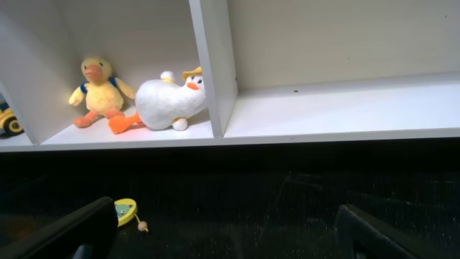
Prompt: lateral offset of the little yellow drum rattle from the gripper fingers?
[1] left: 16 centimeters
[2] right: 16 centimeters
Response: [1]

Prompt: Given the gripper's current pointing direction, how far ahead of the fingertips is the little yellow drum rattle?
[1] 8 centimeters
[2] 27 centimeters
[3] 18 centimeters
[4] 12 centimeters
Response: [3]

